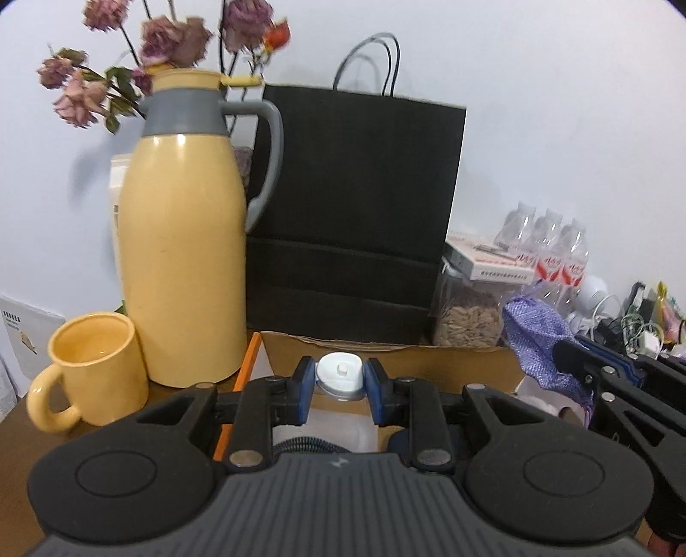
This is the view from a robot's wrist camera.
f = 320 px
<question>whether the white-capped bottle seen at [340, 376] is farther from the viewer than point [236, 239]</question>
<answer>Nope</answer>
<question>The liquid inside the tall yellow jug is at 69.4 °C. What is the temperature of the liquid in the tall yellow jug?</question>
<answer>69.4 °C</answer>
<question>Which of point [191, 50] and point [474, 225] is at the greater distance from the camera? Answer in a sentence.</question>
<answer>Measured from the camera, the farther of point [191, 50] and point [474, 225] is point [474, 225].</answer>
<question>Give me the range from the camera to point [391, 127]. In mm, please. Answer in a sentence.</question>
<answer>From where the picture was taken, point [391, 127] is about 341 millimeters away.</answer>
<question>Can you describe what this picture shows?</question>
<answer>A black gripper holds a small white object in front of a cluttered table with a yellow jug and matching mug, a black paper bag, an open cardboard box, flowers and plastic bottles.</answer>
<question>closest to cam between point [486, 436] and point [286, 124]? Answer in a sentence.</question>
<answer>In the comparison between point [486, 436] and point [286, 124], the closer to the camera is point [486, 436].</answer>
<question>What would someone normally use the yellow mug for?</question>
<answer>Drinking hot beverages</answer>
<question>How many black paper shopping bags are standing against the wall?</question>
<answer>There is one black paper shopping bag.</answer>
